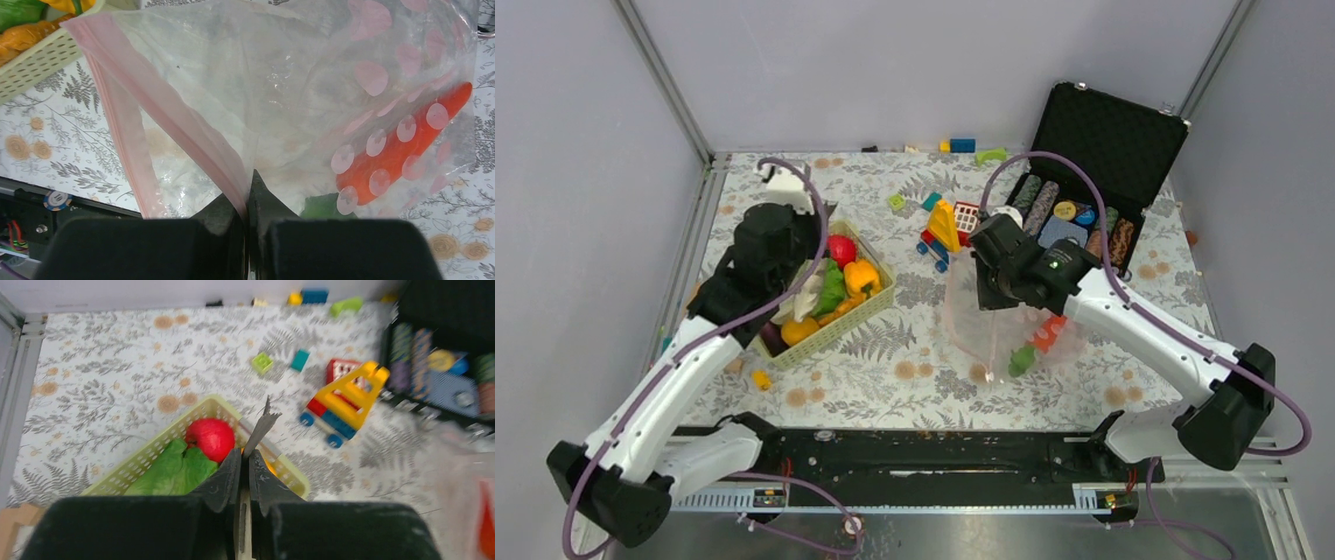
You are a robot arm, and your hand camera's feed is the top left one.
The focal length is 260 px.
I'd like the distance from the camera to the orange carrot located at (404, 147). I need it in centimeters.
28.6 centimeters
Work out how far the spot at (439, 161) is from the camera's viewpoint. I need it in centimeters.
30.1 centimeters
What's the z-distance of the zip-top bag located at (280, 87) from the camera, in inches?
11.8 inches
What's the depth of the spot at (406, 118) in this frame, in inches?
11.1 inches
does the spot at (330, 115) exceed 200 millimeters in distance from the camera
Yes
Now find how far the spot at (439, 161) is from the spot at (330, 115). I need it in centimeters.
14.3 centimeters
